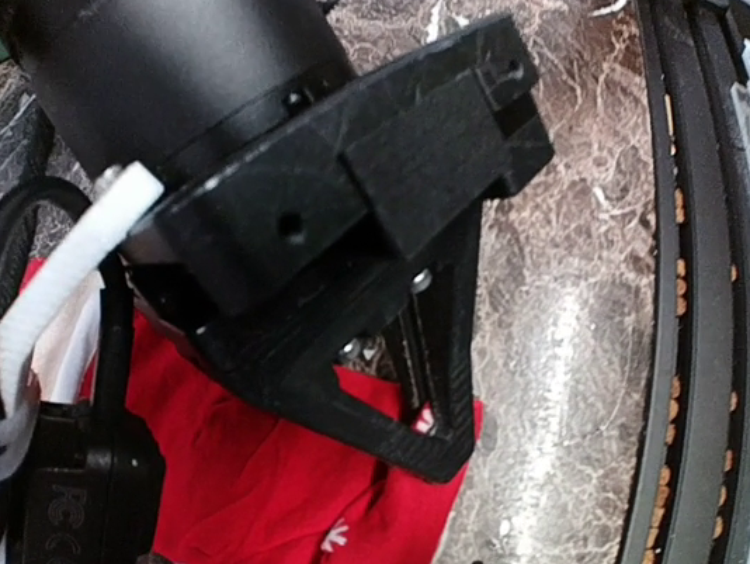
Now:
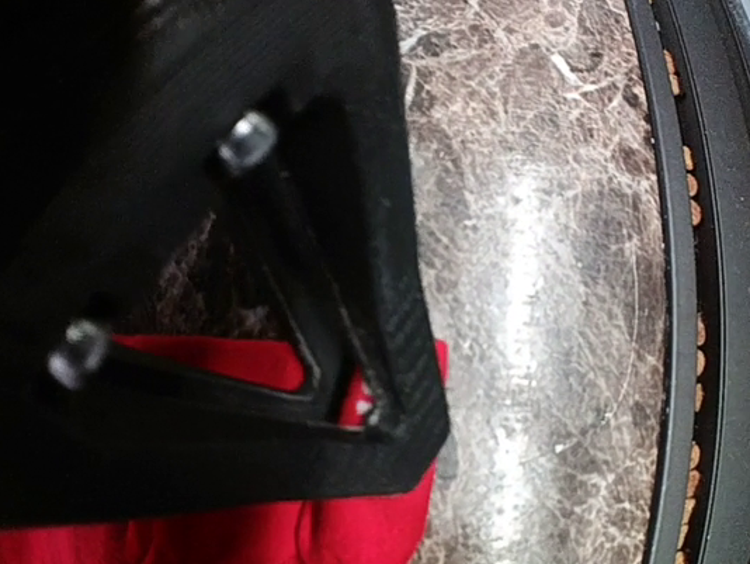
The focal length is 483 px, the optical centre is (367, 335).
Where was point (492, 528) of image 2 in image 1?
[514, 490]
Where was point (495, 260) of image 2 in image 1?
[537, 314]
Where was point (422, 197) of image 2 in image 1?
[495, 268]
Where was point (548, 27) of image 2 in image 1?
[594, 167]
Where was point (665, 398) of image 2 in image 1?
[643, 424]
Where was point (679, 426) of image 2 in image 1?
[653, 446]
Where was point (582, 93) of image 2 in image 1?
[610, 215]
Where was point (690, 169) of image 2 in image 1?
[682, 275]
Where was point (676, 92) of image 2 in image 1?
[680, 220]
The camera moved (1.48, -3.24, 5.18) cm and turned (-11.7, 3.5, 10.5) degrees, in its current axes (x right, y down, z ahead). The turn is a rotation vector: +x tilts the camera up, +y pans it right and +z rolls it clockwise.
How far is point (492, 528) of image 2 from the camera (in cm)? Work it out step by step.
In image 1: (514, 490)
Lens distortion: too large to triangulate
Depth ≈ 10.0 cm
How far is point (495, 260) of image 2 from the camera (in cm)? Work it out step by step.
In image 1: (537, 314)
Lens distortion: small
With the camera's turn undone = (537, 314) rotated by (11.7, -3.5, -10.5) degrees = (494, 186)
Disparity in y = 186 - 260 = -74 px
Pixels from centre = 186 - 335 = -149 px
Depth = (focal length · move down - pixels from centre · move ahead) / disparity = (483 · (-3.24) - (-149) · 5.18) / (-74) = (-1564.92 - (-771.82)) / (-74) = -793.1 / (-74) = 10.7 cm
